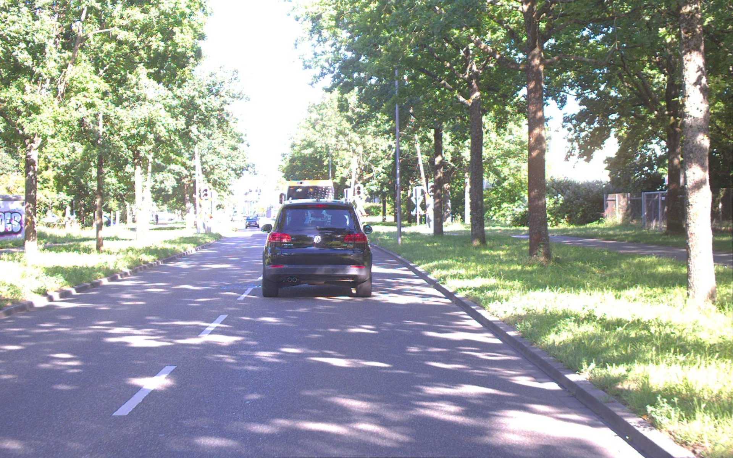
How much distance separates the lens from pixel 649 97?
4820cm

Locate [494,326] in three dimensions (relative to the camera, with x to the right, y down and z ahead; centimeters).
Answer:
(167, 130, 1675)

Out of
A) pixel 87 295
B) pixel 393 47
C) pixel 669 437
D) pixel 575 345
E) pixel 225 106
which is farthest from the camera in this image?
pixel 225 106

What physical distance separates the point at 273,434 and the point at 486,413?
1.77 metres

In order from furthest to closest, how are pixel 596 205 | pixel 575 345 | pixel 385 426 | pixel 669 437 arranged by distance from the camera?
pixel 596 205 → pixel 575 345 → pixel 385 426 → pixel 669 437

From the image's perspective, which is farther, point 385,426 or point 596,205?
point 596,205

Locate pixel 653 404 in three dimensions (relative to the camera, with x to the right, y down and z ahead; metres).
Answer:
(2.03, 1.26, 9.18)

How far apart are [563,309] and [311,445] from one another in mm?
8154

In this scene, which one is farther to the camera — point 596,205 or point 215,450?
point 596,205

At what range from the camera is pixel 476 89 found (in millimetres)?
40879

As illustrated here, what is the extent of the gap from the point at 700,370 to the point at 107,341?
767 centimetres

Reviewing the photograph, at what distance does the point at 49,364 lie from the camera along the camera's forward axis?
13111 millimetres

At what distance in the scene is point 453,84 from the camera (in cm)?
4158

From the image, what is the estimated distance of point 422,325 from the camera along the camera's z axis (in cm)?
1691

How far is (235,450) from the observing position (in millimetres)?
8129

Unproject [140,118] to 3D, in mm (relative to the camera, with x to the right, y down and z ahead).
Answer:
(-7772, -3634, 45396)

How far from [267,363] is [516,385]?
271cm

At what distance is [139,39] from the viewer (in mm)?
33501

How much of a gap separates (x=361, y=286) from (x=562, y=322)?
751cm

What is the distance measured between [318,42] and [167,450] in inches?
1315

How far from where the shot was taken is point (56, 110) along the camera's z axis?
31254mm

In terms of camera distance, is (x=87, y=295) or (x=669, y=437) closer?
(x=669, y=437)

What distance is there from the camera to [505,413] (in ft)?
31.9
